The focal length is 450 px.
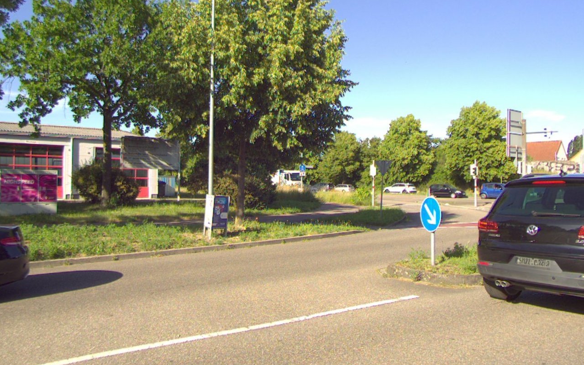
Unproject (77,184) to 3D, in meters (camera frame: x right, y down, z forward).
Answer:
(-9.80, 0.09, 19.65)

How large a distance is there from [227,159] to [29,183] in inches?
402

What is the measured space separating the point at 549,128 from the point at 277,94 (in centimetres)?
3424

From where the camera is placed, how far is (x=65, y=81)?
19.6m

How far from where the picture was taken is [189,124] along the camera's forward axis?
42.2 feet

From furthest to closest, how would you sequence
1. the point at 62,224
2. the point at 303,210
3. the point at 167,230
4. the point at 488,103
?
1. the point at 488,103
2. the point at 303,210
3. the point at 62,224
4. the point at 167,230

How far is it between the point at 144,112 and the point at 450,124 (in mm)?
54984

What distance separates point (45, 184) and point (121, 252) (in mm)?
8948

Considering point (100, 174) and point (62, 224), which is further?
point (100, 174)

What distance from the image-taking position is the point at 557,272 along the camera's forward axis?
5285 mm

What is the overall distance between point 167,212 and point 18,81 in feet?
24.4

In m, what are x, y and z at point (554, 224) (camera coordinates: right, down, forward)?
(2.90, 0.45, 5.36)

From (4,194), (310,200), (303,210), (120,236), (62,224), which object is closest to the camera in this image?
(120,236)

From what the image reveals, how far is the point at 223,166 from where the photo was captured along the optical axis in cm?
2420

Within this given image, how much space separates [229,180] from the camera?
22.2 meters

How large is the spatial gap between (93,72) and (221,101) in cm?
907

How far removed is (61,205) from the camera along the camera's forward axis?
1875 centimetres

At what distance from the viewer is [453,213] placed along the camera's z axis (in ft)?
83.7

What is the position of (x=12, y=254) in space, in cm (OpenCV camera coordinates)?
(-384, 95, 583)

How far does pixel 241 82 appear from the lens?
1257 cm

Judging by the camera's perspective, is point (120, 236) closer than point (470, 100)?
Yes

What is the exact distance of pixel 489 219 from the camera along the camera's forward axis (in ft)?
19.4

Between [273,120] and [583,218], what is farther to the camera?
[273,120]
